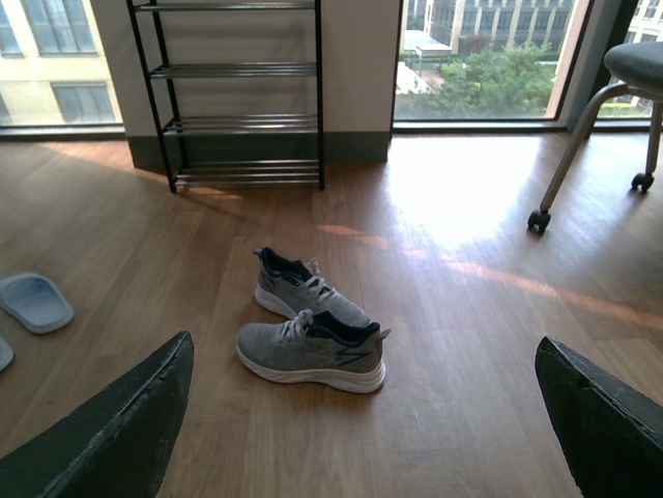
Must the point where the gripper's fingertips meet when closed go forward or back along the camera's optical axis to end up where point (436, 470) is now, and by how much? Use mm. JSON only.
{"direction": "forward", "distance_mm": 470}

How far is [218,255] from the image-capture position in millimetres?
1016

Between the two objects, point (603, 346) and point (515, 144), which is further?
point (515, 144)

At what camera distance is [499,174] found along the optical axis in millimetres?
1411

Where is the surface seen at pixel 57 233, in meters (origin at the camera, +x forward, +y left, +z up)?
(1.109, 0.744, 0.055)

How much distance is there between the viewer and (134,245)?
1.060 metres

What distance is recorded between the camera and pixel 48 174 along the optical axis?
4.703ft

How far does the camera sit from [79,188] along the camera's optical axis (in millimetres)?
1345

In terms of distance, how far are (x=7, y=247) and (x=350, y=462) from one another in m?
1.037

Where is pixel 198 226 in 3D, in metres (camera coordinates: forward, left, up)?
(1.132, 0.366, 0.075)

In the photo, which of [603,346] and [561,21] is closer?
[603,346]

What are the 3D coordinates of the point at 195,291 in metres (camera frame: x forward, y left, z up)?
(0.905, 0.300, -0.081)

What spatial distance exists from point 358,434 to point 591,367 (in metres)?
0.586

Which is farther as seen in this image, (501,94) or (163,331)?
(501,94)

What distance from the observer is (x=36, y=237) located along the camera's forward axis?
3.609 ft

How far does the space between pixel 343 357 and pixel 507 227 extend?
692 millimetres

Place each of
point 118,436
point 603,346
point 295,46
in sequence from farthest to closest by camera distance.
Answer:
point 295,46 → point 603,346 → point 118,436

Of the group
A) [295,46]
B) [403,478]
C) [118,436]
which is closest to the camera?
[118,436]

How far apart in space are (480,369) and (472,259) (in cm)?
35.0

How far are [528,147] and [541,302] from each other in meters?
0.972

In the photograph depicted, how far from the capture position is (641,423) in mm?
69

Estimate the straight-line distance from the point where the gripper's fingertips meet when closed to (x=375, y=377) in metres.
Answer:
0.604

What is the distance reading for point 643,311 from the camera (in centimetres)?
83.7

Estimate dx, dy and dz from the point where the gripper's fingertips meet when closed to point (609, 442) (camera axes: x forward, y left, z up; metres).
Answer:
(-0.025, -0.043, -0.012)

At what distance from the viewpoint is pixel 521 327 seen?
799mm

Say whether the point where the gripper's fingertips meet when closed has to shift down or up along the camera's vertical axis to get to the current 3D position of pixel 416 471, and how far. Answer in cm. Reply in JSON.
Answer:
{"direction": "down", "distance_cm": 28.0}

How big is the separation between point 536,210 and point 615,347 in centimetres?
45.8
